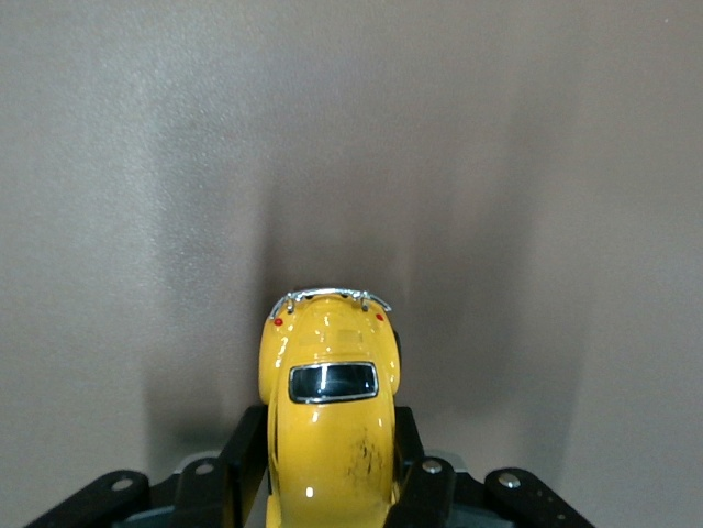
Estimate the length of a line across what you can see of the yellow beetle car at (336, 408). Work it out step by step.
True size ≈ 3.9 cm
Edge pixels: (268, 408), (393, 408)
Size in pixels = 393 - 268 = 125 px
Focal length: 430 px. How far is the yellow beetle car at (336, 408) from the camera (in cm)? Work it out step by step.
Distance = focal length * true size / size in pixels = 430 * 3.9 / 125 = 13.4 cm
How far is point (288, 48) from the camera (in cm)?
13.5
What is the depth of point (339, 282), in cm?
15.1
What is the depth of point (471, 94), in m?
0.148
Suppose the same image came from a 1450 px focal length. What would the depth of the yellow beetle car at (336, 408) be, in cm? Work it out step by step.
Distance = focal length * true size / size in pixels = 1450 * 3.9 / 125 = 45.2 cm
